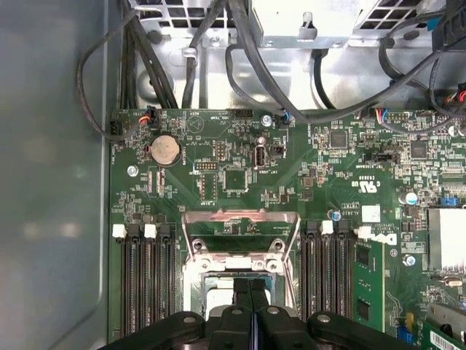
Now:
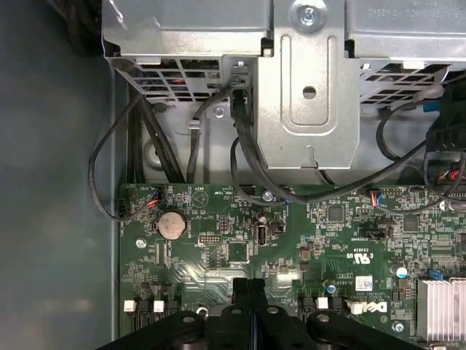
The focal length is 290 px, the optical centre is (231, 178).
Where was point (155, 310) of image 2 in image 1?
[146, 235]
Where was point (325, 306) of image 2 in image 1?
[330, 231]
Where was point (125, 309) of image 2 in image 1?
[114, 234]
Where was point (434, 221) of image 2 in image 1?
[443, 147]
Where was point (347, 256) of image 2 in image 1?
[352, 184]
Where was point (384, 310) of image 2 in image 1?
[394, 242]
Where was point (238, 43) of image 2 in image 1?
out of view
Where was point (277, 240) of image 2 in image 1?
[277, 167]
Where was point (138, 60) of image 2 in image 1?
out of view
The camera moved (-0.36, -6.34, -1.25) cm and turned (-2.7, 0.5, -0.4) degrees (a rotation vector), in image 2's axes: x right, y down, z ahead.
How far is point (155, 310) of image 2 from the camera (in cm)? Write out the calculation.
Match in image 1: (146, 235)
Lens distortion: small
With the camera's turn undone = (146, 235) rotated by (2.7, -0.5, 0.4) degrees = (144, 220)
Shift in y = 220 - 310 = -90 px
Pixels from centre = 220 - 178 = 42 px
Depth = (focal length * move down - pixels from centre * move ahead) / shift = (290 * (-6.34) - 42 * (-1.25)) / (-90) = (-1838.6 - (-52.5)) / (-90) = -1786.1 / (-90) = 19.8 cm
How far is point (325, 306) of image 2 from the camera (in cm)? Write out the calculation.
Match in image 1: (330, 231)
Lens distortion: small
With the camera's turn undone = (330, 231) rotated by (2.7, -0.5, 0.4) degrees = (326, 218)
Shift in y = 218 - 306 = -88 px
Pixels from centre = 218 - 178 = 40 px
Depth = (focal length * move down - pixels from centre * move ahead) / shift = (290 * (-6.34) - 40 * (-1.25)) / (-88) = (-1838.6 - (-50)) / (-88) = -1788.6 / (-88) = 20.3 cm
